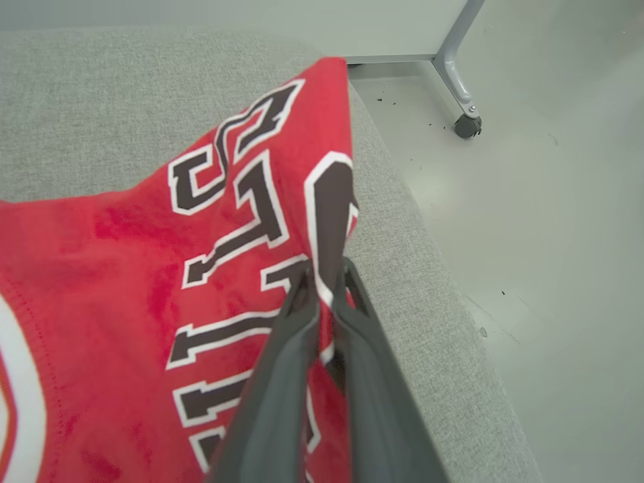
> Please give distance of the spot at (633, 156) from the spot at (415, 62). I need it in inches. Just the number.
27.7
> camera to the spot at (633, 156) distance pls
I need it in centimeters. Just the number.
96.2
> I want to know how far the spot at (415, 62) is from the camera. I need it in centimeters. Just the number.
92.8
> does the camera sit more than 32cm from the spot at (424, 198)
Yes
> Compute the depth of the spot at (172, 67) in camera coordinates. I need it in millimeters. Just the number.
230
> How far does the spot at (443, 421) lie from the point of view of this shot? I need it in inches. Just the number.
7.3
